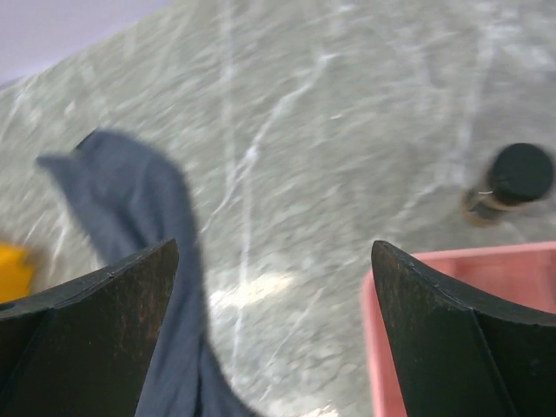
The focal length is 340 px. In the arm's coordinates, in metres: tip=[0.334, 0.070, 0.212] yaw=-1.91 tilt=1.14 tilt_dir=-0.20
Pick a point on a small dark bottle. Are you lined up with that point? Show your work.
Small dark bottle: pixel (518, 178)
Going straight down, the gripper lands at: (338, 273)
Gap right in the picture ≈ 0.132 m
Gap up in the picture ≈ 0.054 m
Picture right, in the arm's axes = (cos(yaw), sin(yaw)) = (cos(-1.91), sin(-1.91)) = (-0.333, -0.943)
Picture up, in the arm's axes = (-sin(yaw), cos(yaw)) = (0.943, -0.333)
Move = gap right × picture right + gap up × picture up = 0.132 × (-0.333, -0.943) + 0.054 × (0.943, -0.333) = (0.007, -0.142) m
New position = tip + move = (0.334, 0.070) + (0.007, -0.142) = (0.341, -0.072) m
Distance to move = √(0.007² + (-0.142)²) = 0.142 m
Lined up (within 0.02 m)? 0.142 ≥ 0.02, so no
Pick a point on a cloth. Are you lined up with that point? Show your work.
Cloth: pixel (126, 193)
Going straight down, the gripper lands at: (338, 273)
Gap right in the picture ≈ -0.248 m
Gap up in the picture ≈ 0.095 m
Picture right, in the arm's axes = (cos(yaw), sin(yaw)) = (cos(-1.91), sin(-1.91)) = (-0.333, -0.943)
Picture up, in the arm's axes = (-sin(yaw), cos(yaw)) = (0.943, -0.333)
Move = gap right × picture right + gap up × picture up = -0.248 × (-0.333, -0.943) + 0.095 × (0.943, -0.333) = (0.172, 0.202) m
New position = tip + move = (0.334, 0.070) + (0.172, 0.202) = (0.506, 0.272) m
Distance to move = √(0.172² + 0.202²) = 0.265 m
Lined up (within 0.02 m)? 0.265 ≥ 0.02, so no
